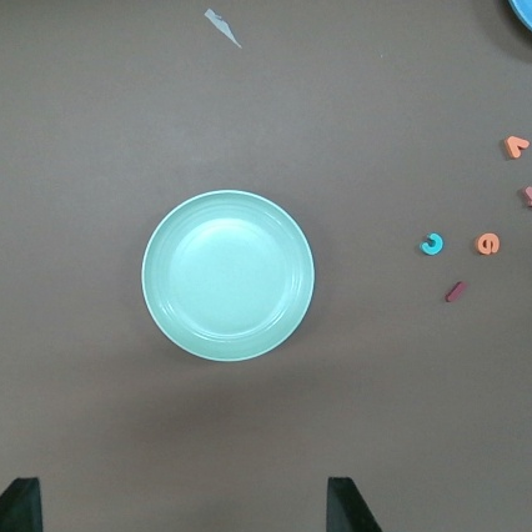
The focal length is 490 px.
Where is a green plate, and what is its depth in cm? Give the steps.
Pixel: (227, 261)
Edges: (142, 275), (314, 275)
Span in the image = 314 - 142 = 172 px
True span ≈ 19.6 cm
Depth = focal length × true span / span in the image = 490 × 19.6 / 172 = 55.8 cm
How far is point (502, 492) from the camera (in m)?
0.627
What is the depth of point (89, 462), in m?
0.613
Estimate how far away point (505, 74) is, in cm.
54.7
